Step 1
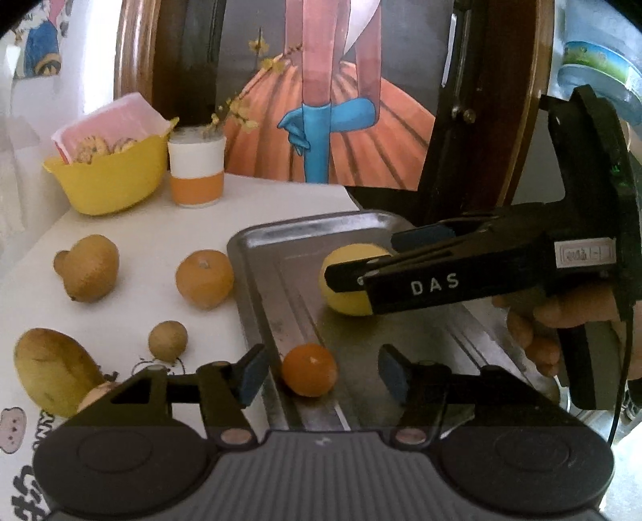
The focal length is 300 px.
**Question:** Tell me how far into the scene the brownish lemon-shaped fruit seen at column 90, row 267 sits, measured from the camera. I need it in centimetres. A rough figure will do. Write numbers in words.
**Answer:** nineteen centimetres

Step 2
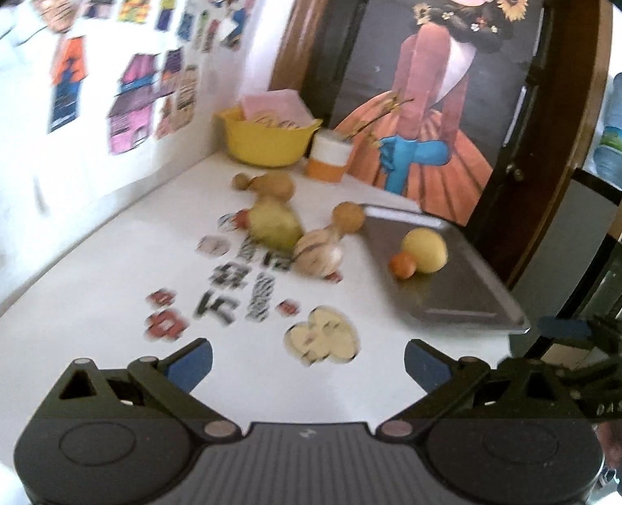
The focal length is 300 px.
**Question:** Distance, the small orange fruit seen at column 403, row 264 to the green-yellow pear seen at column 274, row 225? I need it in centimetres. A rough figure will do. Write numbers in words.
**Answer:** sixteen centimetres

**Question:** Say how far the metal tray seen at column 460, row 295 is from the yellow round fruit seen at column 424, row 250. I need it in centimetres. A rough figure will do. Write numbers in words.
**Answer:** eight centimetres

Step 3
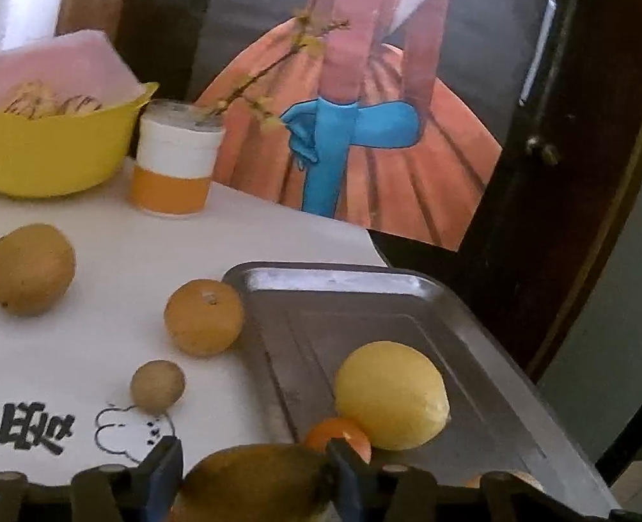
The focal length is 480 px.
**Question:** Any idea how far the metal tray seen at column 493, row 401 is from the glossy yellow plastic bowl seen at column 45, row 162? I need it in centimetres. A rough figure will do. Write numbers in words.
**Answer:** forty-one centimetres

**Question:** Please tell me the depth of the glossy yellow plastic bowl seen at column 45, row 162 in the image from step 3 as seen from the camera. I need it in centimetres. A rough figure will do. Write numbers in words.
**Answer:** thirty-six centimetres

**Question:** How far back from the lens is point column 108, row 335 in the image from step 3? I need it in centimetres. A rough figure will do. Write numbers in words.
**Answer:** twenty-six centimetres

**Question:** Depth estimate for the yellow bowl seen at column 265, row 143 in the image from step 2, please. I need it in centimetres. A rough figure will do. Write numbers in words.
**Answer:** fifty-four centimetres

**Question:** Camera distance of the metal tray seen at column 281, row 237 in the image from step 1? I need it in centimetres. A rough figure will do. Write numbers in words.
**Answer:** thirty-two centimetres

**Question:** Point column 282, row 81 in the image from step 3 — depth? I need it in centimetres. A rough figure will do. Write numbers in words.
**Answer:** seventy-six centimetres

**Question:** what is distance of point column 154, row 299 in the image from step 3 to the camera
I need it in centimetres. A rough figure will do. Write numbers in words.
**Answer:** thirty-one centimetres

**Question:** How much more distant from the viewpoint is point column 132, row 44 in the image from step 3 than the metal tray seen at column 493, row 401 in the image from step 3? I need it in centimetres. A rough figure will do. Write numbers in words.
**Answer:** thirty-seven centimetres

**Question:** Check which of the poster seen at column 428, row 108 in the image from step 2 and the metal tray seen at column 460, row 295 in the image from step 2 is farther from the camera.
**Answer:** the poster

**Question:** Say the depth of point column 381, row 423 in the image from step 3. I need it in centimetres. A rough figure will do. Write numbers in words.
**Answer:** twenty-three centimetres

